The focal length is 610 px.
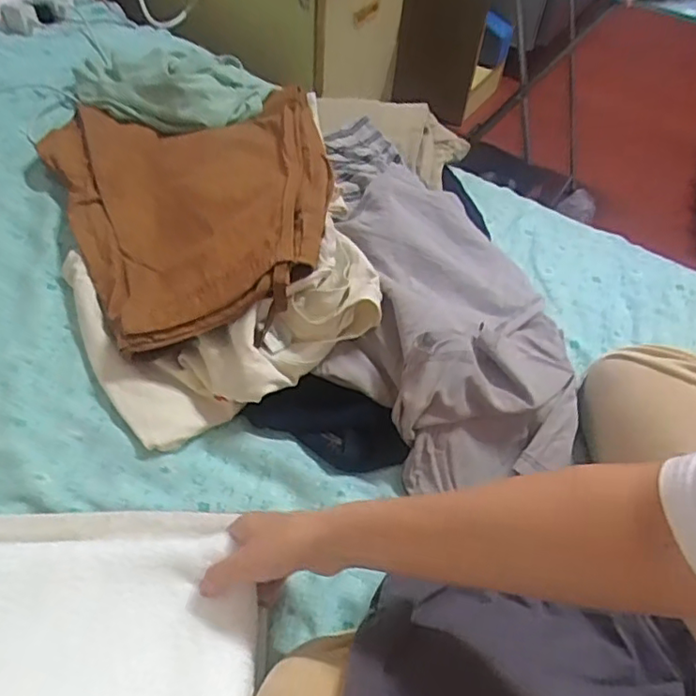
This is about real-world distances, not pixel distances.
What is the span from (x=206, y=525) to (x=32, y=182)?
61.1cm

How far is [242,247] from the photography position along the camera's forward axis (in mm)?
644

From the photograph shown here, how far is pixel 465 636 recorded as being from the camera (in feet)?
1.52

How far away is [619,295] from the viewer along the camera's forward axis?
2.551 feet

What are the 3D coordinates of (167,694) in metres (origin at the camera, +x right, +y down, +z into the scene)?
(-0.132, 0.253, 0.443)

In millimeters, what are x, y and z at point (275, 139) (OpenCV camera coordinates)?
(-101, -289, 838)

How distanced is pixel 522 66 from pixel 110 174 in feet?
5.96

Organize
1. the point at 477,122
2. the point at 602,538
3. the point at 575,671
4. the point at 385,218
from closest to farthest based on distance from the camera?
the point at 602,538, the point at 575,671, the point at 385,218, the point at 477,122

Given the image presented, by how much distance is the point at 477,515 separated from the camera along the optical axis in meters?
0.39

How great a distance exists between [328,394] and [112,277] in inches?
12.04

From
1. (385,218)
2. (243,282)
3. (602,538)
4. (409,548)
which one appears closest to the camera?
(602,538)

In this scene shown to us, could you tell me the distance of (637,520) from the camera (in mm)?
344

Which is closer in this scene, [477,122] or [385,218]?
[385,218]

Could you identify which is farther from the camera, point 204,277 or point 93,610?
point 204,277

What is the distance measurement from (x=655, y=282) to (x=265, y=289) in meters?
0.52

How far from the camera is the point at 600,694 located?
0.46m

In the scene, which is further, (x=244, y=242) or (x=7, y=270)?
(x=7, y=270)

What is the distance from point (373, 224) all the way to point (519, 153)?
4.407 feet

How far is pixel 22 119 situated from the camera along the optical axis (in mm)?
973

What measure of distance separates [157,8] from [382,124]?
803 mm

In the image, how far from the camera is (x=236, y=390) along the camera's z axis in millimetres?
595

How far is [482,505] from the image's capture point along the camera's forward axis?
1.284ft

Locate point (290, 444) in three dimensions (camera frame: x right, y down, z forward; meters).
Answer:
(-0.060, 0.100, 0.630)
